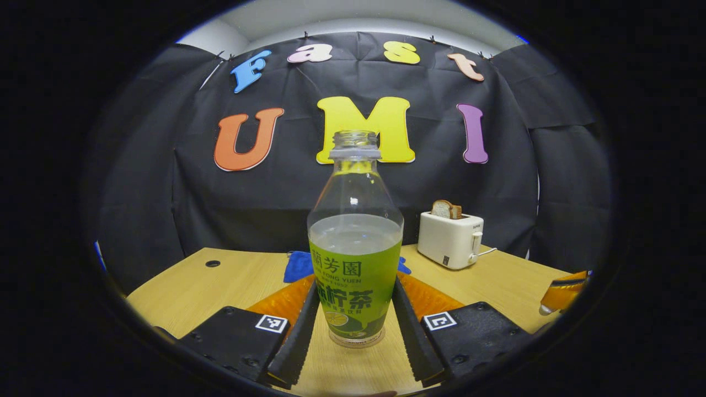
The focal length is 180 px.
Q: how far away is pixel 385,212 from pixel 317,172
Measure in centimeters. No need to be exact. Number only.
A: 47
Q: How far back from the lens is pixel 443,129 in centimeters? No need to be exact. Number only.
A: 56
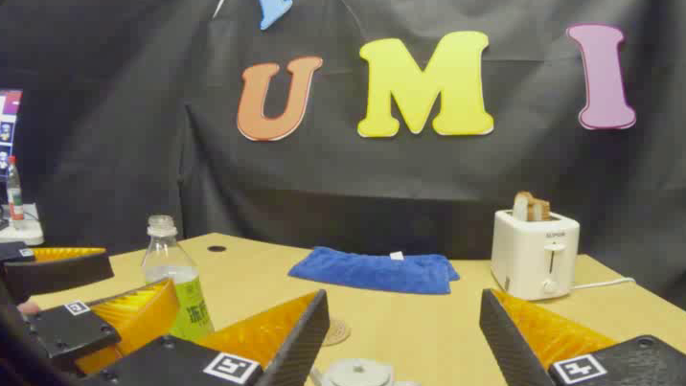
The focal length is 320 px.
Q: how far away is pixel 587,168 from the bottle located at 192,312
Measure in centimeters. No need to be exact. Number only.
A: 81
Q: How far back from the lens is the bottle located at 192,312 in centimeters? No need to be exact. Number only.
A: 26
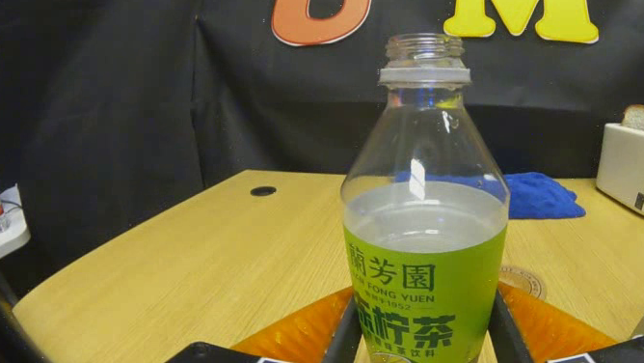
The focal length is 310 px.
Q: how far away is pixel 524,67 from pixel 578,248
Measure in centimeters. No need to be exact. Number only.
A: 40
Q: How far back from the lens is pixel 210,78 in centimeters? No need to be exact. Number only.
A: 73
